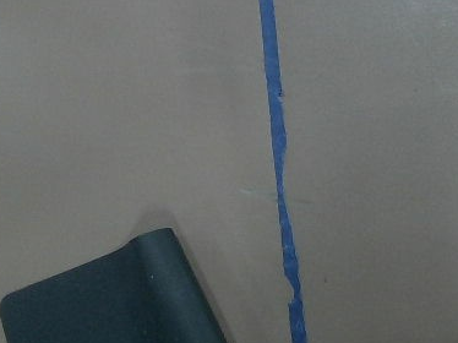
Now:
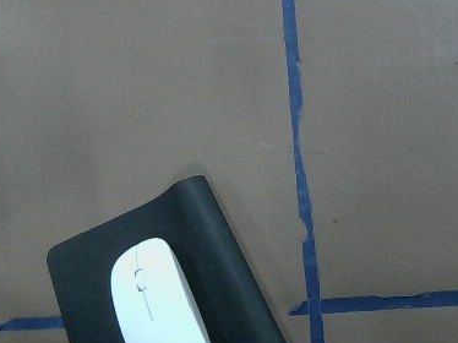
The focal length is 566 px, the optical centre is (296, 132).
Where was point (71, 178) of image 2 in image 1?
[25, 226]
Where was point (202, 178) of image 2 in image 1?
[169, 231]
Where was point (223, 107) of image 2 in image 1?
[196, 147]
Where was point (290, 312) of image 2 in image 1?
out of view
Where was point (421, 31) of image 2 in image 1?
[421, 63]
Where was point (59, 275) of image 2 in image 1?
[13, 337]
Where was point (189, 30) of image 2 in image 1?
[156, 58]
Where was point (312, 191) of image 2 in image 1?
[299, 246]
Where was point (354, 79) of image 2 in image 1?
[345, 117]
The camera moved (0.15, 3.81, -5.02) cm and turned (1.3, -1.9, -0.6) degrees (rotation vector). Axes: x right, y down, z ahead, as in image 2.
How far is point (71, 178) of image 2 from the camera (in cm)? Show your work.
Same point in image 1: (25, 226)
Lens distortion: small
Corrected for the turn = (25, 226) rotated by (-1.3, 1.9, 0.6) degrees = (46, 235)
Parallax in y = 235 - 178 = 57 px
Pixels from centre = 235 - 132 = 103 px
Depth = (focal length * move down - pixels from centre * move ahead) / parallax = (566 * 3.81 - 103 * (-5.02)) / 57 = (2156.46 - (-517.06)) / 57 = 2673.52 / 57 = 46.9 cm
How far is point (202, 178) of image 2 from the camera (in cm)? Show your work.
Same point in image 1: (169, 231)
Lens distortion: small
Corrected for the turn = (169, 231) rotated by (-1.3, 1.9, 0.6) degrees = (187, 242)
Parallax in y = 242 - 178 = 64 px
Pixels from centre = 242 - 132 = 110 px
Depth = (focal length * move down - pixels from centre * move ahead) / parallax = (566 * 3.81 - 110 * (-5.02)) / 64 = (2156.46 - (-552.2)) / 64 = 2708.66 / 64 = 42.3 cm
